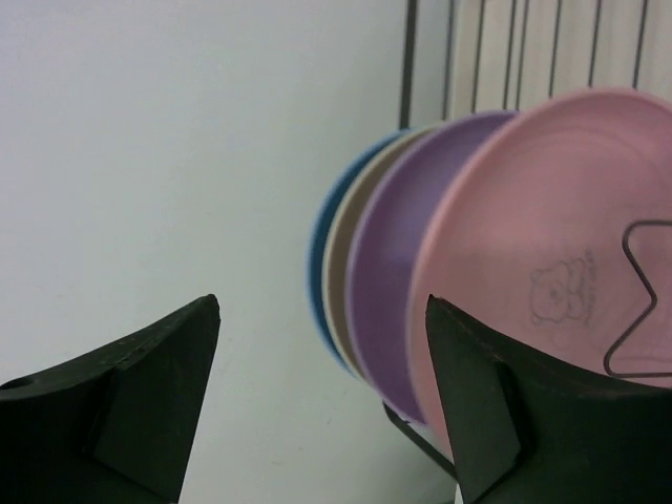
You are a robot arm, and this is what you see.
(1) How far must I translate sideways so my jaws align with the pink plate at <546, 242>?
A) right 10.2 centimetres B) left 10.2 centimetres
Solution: A
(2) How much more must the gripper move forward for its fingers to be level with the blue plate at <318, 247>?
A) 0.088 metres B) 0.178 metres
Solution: A
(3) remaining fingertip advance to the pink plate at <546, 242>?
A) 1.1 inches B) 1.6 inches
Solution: B
